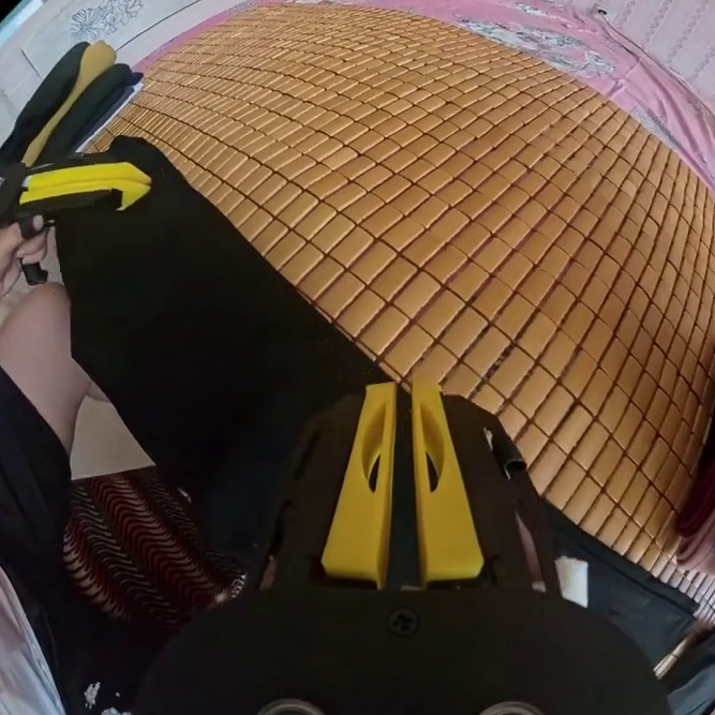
**Question:** Determine whether the surface at (288, 358) or the surface at (488, 607) is closer to the camera.
**Answer:** The surface at (488, 607)

**Question:** Find the distance between the surface at (585, 347) and the camera.
**Answer:** About 24.3 cm

**Question:** Straight-line distance, the surface at (420, 242) to the surface at (288, 358)?
**Answer:** About 17.3 cm

**Question:** is the surface at (177, 160) further away than 20 cm from cam
**Answer:** Yes

**Question:** Taking depth into account, what's the distance between the surface at (256, 194) and the surface at (177, 160)?
**Answer:** About 20.1 cm

**Question:** What's the depth to the surface at (327, 300)?
**Answer:** About 29.0 cm

**Question:** Need depth of the surface at (256, 194) from the camera.
**Answer:** About 33.3 cm

**Question:** Quick one: depth of the surface at (420, 242)?
**Answer:** About 29.2 cm

